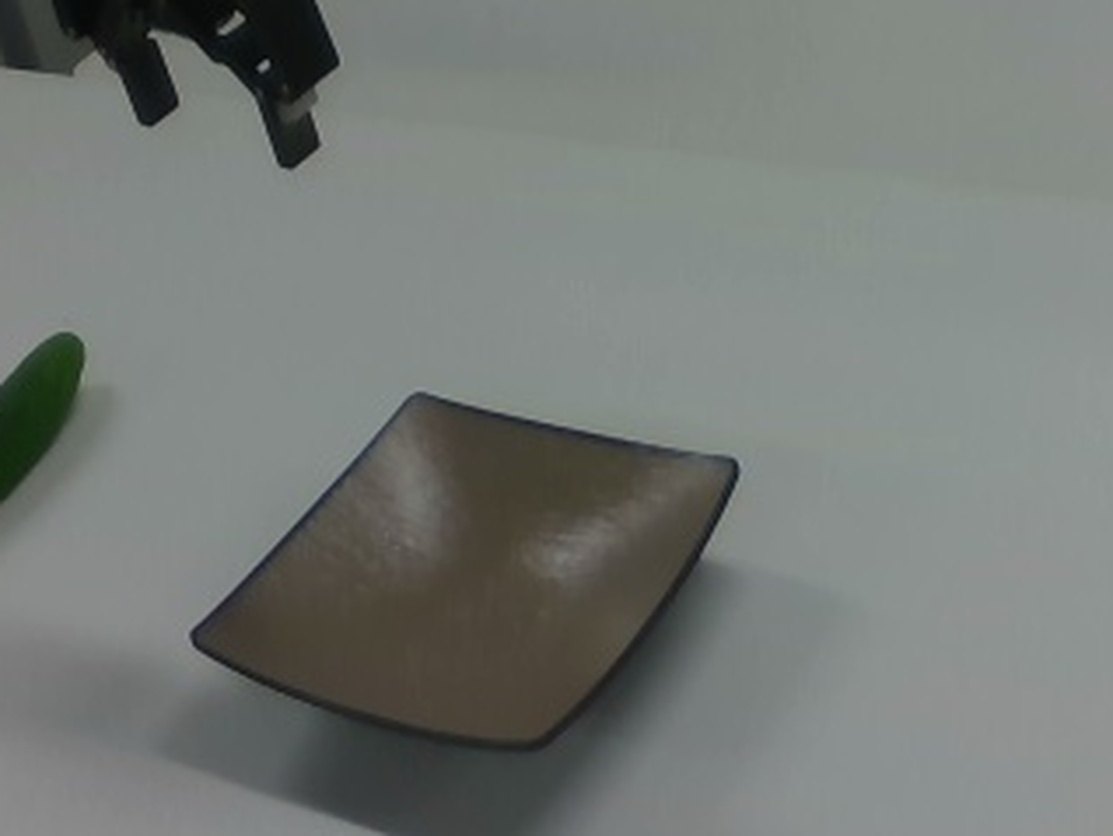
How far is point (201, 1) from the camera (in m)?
0.89
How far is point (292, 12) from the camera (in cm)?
87.6
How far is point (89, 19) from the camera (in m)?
0.96
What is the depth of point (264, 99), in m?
0.90
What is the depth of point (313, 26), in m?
0.89
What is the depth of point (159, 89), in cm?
98.1
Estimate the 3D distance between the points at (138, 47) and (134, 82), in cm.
1.6
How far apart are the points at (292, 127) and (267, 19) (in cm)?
6.3
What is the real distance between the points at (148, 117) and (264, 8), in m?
0.14
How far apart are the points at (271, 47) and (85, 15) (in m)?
0.13
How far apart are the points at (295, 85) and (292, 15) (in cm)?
2.9
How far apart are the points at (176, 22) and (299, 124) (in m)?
0.07
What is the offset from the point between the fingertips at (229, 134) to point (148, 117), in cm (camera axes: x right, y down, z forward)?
-4.0, -0.9, 1.8
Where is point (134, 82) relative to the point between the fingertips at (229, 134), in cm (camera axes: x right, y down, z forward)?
-4.4, -2.4, 0.6
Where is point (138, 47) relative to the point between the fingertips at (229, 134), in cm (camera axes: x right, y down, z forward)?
-4.2, -4.0, 0.4
